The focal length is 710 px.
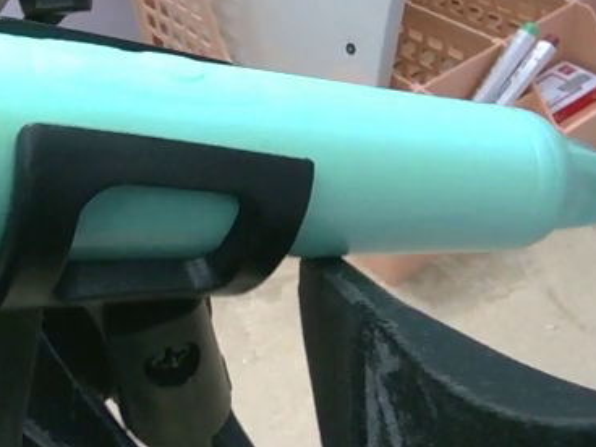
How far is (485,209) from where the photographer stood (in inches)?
5.52

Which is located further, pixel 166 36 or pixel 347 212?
pixel 166 36

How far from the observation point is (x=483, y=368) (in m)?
0.09

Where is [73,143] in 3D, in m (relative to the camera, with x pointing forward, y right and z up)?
(0.085, -0.028, 0.010)

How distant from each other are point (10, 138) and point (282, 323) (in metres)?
0.39

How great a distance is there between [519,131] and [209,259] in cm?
7.3

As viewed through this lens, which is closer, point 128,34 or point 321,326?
point 321,326

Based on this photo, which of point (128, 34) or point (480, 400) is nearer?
point (480, 400)

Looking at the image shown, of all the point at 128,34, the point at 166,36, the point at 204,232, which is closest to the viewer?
the point at 204,232

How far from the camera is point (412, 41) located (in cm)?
57.3

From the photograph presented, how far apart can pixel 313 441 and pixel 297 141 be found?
1.075 feet

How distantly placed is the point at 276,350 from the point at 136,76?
1.219ft

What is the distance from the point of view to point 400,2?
0.46 meters

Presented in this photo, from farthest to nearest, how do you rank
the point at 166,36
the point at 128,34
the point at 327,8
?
the point at 128,34
the point at 166,36
the point at 327,8

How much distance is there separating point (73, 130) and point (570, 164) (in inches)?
4.30

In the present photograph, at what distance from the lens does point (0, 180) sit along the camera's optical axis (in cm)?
8.2

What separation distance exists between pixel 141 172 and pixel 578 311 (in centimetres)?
42.4

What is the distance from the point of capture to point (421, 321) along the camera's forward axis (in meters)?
0.11

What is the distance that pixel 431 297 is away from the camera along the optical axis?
0.48 meters

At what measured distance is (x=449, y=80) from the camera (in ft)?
1.67

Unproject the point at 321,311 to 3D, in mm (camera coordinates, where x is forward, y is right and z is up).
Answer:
(128, 4, -15)

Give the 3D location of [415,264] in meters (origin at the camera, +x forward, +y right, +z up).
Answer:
(0.489, 0.076, -0.027)

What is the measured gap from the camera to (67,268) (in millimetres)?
96
